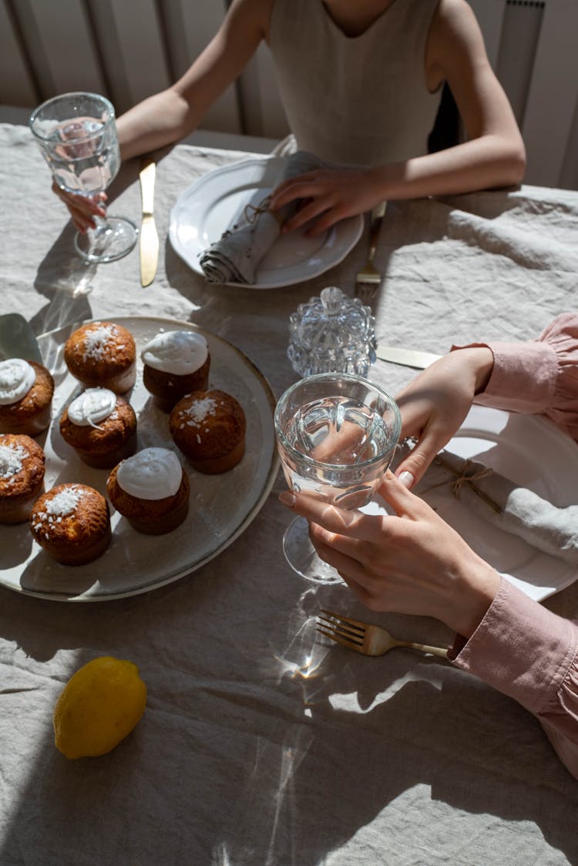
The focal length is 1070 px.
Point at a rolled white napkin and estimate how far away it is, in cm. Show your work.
Position in the image: (253, 232)
Opposite edges: (215, 281), (312, 154)
Size in the image = √((312 - 215)² + (281 - 154)²) = 160 px
True size ≈ 18.5 cm
Depth = focal length × true size / size in the image = 1070 × 18.5 / 160 = 123.7 cm
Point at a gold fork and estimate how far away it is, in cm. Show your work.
Position in the image: (367, 636)
Opposite edges: (318, 623), (446, 657)
Size in the image = √((446 - 318)² + (657 - 623)²) = 132 px
True size ≈ 11.8 cm
Depth = focal length × true size / size in the image = 1070 × 11.8 / 132 = 95.7 cm
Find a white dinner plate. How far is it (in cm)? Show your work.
Position in the image: (230, 207)
Opposite edges: (178, 198), (344, 255)
Size in the image = √((344 - 178)² + (255 - 198)²) = 176 px
True size ≈ 21.7 cm
Depth = focal length × true size / size in the image = 1070 × 21.7 / 176 = 131.9 cm
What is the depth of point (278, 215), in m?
1.279
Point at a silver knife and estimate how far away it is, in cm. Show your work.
Position in the image: (148, 225)
Opposite edges: (148, 158), (148, 285)
Size in the image = 285 - 158 = 127 px
True size ≈ 15.7 cm
Depth = focal length × true size / size in the image = 1070 × 15.7 / 127 = 132.3 cm
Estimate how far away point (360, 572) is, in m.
0.934
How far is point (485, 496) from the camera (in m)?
1.005
